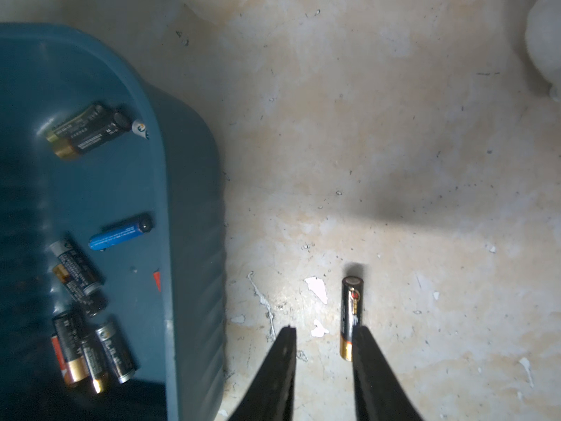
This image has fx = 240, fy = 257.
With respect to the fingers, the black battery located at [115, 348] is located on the left.
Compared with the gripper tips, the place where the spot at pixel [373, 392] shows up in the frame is lower.
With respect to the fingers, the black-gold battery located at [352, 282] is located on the right.
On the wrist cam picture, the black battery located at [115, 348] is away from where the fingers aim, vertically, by 8cm down.
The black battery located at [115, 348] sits 17cm from the camera.
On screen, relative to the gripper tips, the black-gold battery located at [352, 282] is higher.
